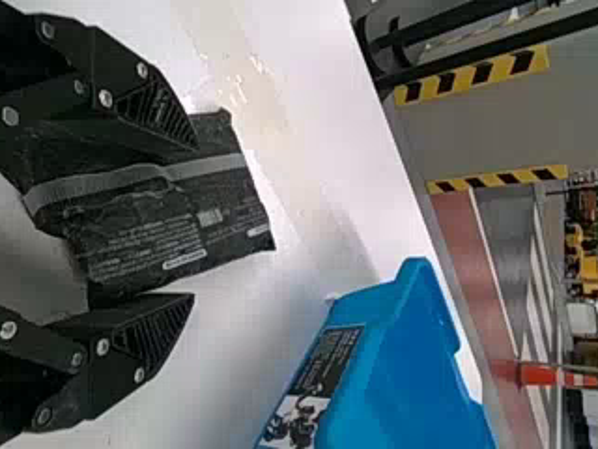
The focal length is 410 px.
Weighing the spot at column 307, row 395 against the spot at column 477, row 27 for camera distance, the nearer is the spot at column 307, row 395.
The spot at column 159, row 318 lies at roughly 15 cm from the camera.
Between the spot at column 331, row 397 and the spot at column 453, row 38, the nearer to the camera turns out to be the spot at column 331, row 397.
Of the spot at column 393, row 403 and the spot at column 70, row 141, the one sitting further away is the spot at column 393, row 403.
The vector from the spot at column 70, row 141 to the spot at column 159, row 318 has a length of 9 cm.
The straight-line distance between the spot at column 393, row 403 and the spot at column 453, row 38 is 294 cm.
